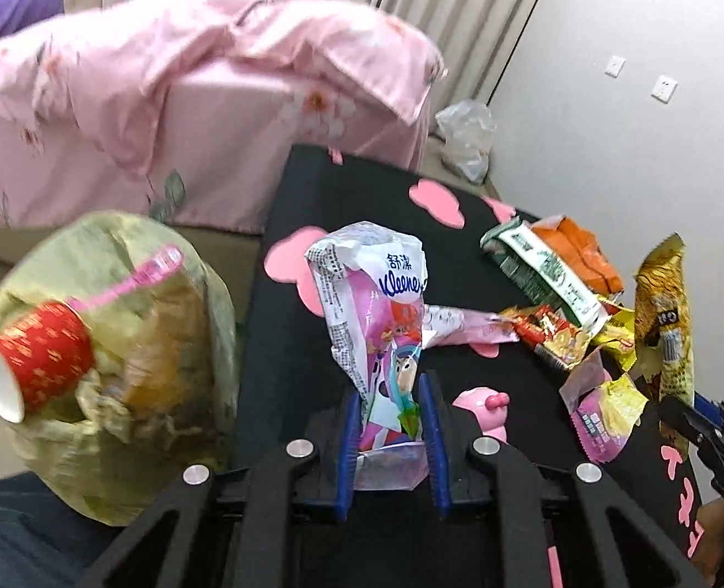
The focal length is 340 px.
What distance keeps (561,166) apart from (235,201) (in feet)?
4.081

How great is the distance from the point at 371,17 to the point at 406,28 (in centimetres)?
5.7

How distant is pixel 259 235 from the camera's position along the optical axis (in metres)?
0.563

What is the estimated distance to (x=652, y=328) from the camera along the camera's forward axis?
0.478 ft

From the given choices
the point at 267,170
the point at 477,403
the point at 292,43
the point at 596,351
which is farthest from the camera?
the point at 267,170

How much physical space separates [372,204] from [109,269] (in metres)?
0.262

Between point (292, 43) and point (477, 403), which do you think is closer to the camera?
point (477, 403)

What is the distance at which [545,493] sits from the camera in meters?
0.060

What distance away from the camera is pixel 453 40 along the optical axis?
1.609 metres

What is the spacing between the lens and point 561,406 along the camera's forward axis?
0.810ft

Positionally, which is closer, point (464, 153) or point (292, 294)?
point (292, 294)

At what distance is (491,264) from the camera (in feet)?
1.149

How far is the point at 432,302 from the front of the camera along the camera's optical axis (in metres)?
0.276

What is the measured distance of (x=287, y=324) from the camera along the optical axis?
0.699 ft

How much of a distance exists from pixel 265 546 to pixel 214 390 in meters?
0.205

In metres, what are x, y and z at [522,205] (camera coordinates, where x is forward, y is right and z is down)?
(1.401, 0.734, -0.417)

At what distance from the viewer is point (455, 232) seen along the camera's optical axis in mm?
366

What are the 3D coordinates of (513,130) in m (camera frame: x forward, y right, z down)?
(1.553, 0.802, -0.900)

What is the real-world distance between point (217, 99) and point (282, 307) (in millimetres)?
360

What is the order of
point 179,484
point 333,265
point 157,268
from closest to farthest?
point 179,484
point 333,265
point 157,268

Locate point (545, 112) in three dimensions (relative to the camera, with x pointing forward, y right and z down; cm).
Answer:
(126.5, 84.8, -87.7)

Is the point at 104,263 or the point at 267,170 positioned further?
the point at 267,170

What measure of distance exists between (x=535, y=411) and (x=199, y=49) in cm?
60.5
